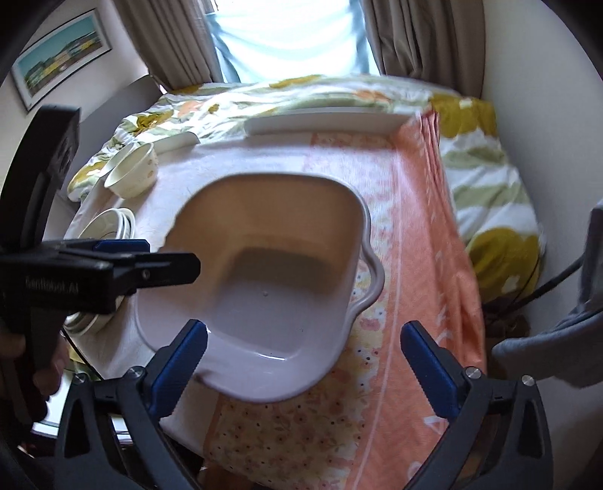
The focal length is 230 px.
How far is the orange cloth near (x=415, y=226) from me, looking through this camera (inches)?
approx. 8.6 in
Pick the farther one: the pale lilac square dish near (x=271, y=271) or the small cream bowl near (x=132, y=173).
the small cream bowl
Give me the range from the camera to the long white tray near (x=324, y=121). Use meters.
approx. 0.312 m
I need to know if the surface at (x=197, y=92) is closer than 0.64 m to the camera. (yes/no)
no
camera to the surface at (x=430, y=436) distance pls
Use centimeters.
approx. 11.5 cm
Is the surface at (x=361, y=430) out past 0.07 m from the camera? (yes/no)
yes
